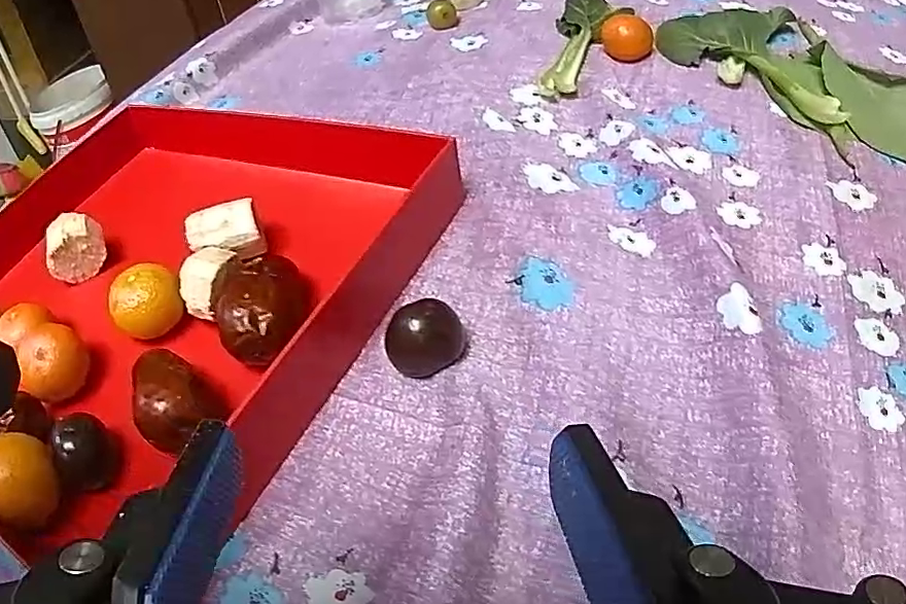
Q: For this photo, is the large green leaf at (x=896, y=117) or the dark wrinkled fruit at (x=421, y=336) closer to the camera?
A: It looks like the dark wrinkled fruit is nearer.
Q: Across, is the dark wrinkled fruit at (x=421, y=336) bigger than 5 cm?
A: no
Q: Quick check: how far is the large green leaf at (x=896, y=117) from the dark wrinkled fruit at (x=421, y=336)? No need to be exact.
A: Looks like 32 cm.
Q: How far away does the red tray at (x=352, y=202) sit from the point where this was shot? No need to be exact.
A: 30 cm from the camera.
